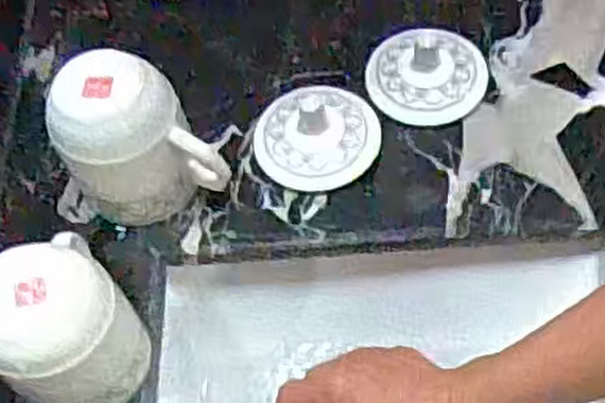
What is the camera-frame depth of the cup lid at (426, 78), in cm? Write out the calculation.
Opposite edges: (364, 76), (489, 76)
Real size parallel to the image plane ≈ 8.9 cm
Size in pixels = 489 - 364 = 125 px
Focal length ≈ 850 px
Depth = focal length × real size / size in pixels = 850 × 8.9 / 125 = 60.5 cm
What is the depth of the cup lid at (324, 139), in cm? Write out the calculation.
Opposite edges: (251, 139), (382, 139)
Real size parallel to the image plane ≈ 9.0 cm
Size in pixels = 382 - 251 = 131 px
Depth = focal length × real size / size in pixels = 850 × 9.0 / 131 = 58.4 cm
